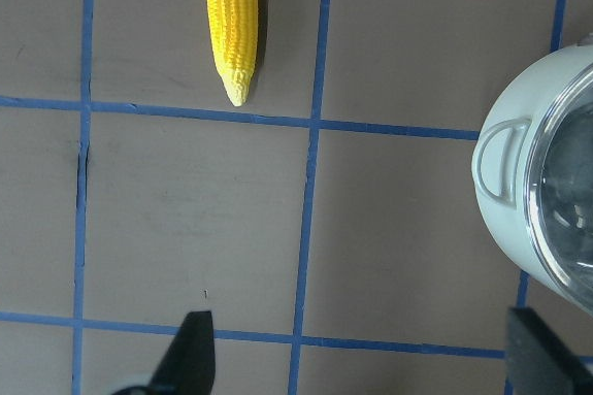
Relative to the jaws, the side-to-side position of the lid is 25.3 centimeters to the right.
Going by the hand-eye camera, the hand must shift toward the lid up.
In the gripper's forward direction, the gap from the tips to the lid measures 31.3 centimeters.
